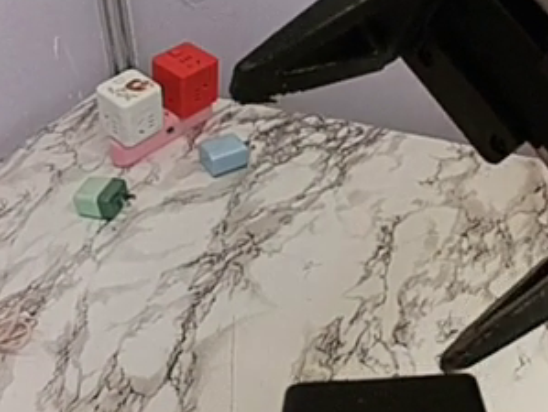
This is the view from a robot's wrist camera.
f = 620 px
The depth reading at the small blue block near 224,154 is 26 inches.
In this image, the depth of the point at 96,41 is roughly 34 inches.
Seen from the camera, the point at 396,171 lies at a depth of 26 inches.
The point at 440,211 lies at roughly 23 inches from the camera.
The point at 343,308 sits 20 inches from the camera.
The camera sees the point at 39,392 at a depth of 18 inches.
